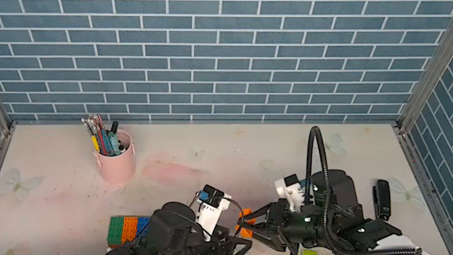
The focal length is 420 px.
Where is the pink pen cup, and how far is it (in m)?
(115, 169), 1.055 m
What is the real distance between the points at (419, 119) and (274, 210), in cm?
71.7
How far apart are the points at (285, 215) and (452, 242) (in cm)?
58.2
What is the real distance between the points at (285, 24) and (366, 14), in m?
0.19
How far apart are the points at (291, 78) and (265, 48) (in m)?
0.13
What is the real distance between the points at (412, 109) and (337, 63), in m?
0.30
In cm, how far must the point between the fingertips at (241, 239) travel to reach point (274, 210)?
9.6
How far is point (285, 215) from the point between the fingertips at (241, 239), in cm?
11.1
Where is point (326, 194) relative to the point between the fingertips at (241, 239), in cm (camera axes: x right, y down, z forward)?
11.5, -9.9, -15.2
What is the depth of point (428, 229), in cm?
102.9
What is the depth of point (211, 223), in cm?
74.1
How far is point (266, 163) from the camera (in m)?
1.15
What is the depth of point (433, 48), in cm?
108.2
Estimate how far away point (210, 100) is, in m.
1.21
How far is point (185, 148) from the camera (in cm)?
118.7
